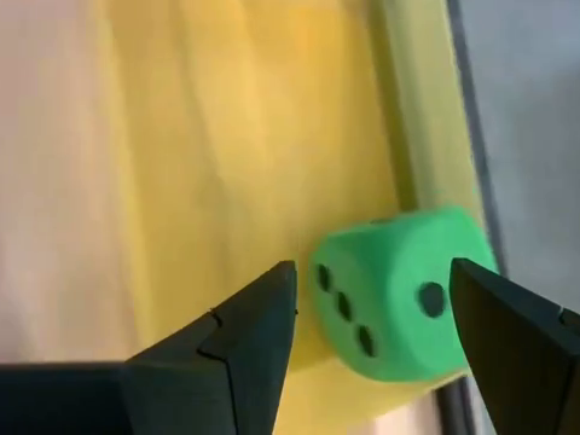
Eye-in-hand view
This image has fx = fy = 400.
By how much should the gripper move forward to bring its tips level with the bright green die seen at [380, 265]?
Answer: 2.6 in
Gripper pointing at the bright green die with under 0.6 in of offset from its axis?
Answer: No
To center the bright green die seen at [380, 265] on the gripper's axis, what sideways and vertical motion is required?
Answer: Right by 0.2 in and down by 1.2 in
